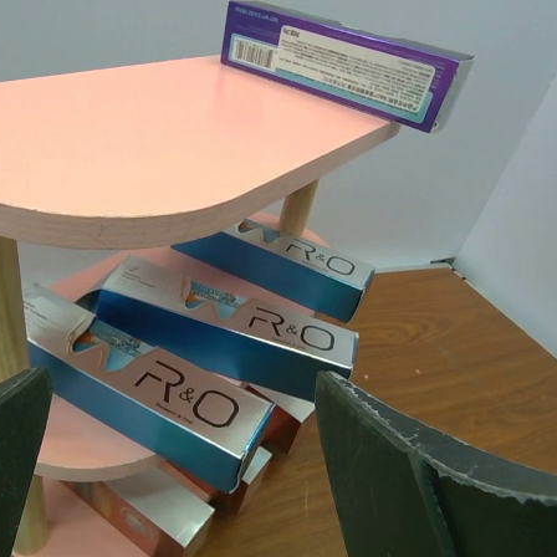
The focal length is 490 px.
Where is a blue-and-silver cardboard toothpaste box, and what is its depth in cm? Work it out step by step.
Position in the image: (295, 267)
Edges: (262, 287), (284, 235)
Size in the image = √((284 − 262)² + (287 − 235)²) = 56 px
Actual size ≈ 5.1 cm
Depth = focal length × actual size ÷ size in the image = 490 × 5.1 ÷ 56 = 44.6 cm
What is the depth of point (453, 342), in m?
0.76
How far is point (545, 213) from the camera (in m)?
0.82
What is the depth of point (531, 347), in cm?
77.6
